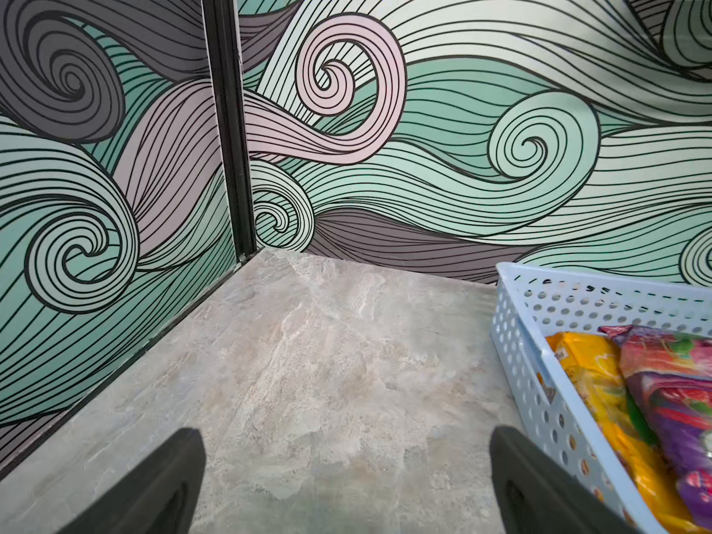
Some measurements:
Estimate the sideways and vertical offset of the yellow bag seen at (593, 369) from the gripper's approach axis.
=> Right by 19.9 centimeters; down by 8.5 centimeters.
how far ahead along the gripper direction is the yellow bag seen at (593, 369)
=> 11.8 centimeters.
